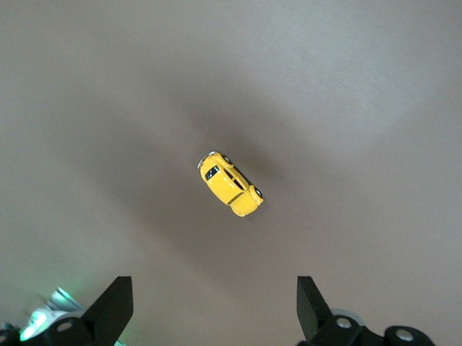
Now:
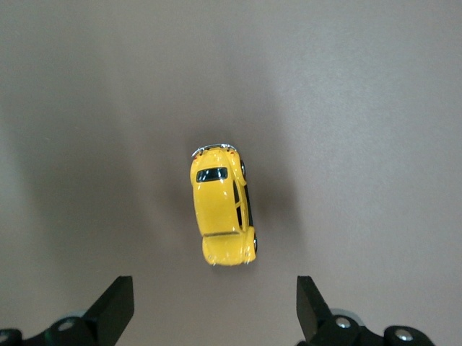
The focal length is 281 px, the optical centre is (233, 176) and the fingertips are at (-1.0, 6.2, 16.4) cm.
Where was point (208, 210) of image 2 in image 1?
[222, 191]
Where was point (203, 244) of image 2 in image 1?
[232, 209]
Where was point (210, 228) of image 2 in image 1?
[228, 198]
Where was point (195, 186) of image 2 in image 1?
[208, 182]
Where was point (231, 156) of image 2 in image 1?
[216, 157]
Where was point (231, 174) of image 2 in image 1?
[221, 166]
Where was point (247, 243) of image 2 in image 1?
[252, 195]
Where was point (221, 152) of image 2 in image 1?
[210, 158]
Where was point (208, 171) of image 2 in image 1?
[210, 171]
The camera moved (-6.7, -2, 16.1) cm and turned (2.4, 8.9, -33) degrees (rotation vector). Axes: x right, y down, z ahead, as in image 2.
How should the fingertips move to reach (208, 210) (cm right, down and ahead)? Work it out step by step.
In image 1: (222, 191)
Lens distortion: small
Without the rotation = (222, 191) rotated by (-2.4, -8.9, 33) degrees = (170, 182)
Parallax in x = 170 − 208 = -38 px
Pixels from centre = 170 − 233 = -63 px
Depth = (focal length × move right − pixels from centre × move ahead) / parallax = (281 × (-6.7) − (-63) × 16.1) / (-38) = (-1882.7 − (-1014.3)) / (-38) = -868.4 / (-38) = 22.9 cm
Right of the camera = (x − centre x) × depth / focal length = (208 − 233) × 22.9 / 281 = -2.0 cm
Down from the camera = (y − centre y) × depth / focal length = (210 − 176) × 22.9 / 281 = 2.8 cm
Offset = (right, down, depth) − fingertips = (-2.0, 2.8, 22.9) − (-1.0, 6.2, 16.4) = (-1.0, -3.4, 6.5) cm
Between the fingers? no
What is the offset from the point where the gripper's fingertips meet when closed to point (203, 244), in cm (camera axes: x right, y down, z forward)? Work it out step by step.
In image 1: (232, 209)
Lens distortion: small
Without the rotation = (232, 209) rotated by (-2.4, -8.9, 33) degrees = (169, 203)
Parallax in y = 203 − 244 = -41 px
Pixels from centre = 203 − 176 = 27 px
Depth = (focal length × move down − pixels from centre × move ahead) / parallax = (281 × (-2) − 27 × 16.1) / (-41) = (-562 − 434.7) / (-41) = -996.7 / (-41) = 24.3 cm
Right of the camera = (x − centre x) × depth / focal length = (203 − 233) × 24.3 / 281 = -2.6 cm
Down from the camera = (y − centre y) × depth / focal length = (244 − 176) × 24.3 / 281 = 5.9 cm
Offset = (right, down, depth) − fingertips = (-2.6, 5.9, 24.3) − (-1.0, 6.2, 16.4) = (-1.6, -0.3, 7.9) cm
Between the fingers? no
